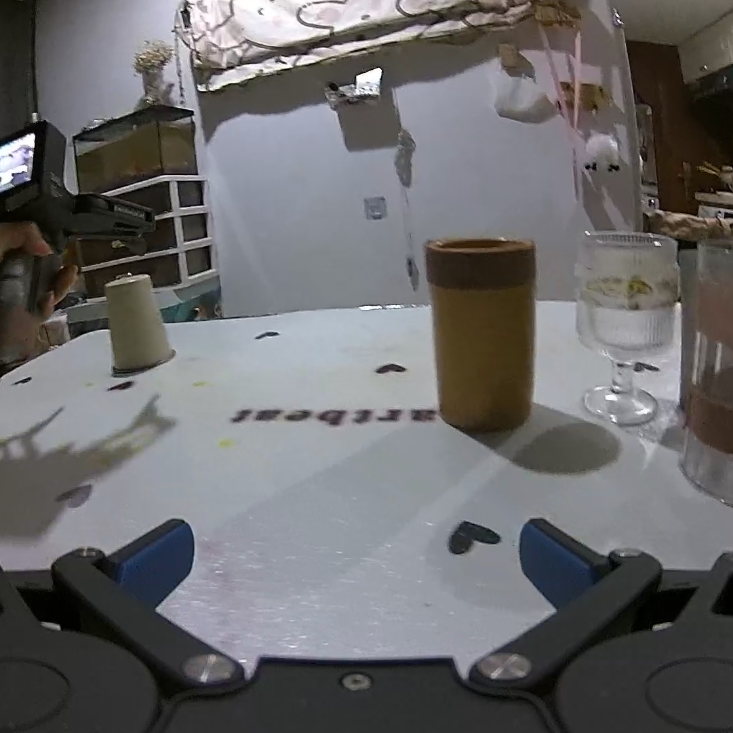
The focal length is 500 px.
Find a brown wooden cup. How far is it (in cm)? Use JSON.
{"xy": [479, 281], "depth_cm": 28.9}
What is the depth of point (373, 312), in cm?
67.2
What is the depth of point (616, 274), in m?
0.274
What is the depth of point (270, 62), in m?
1.077
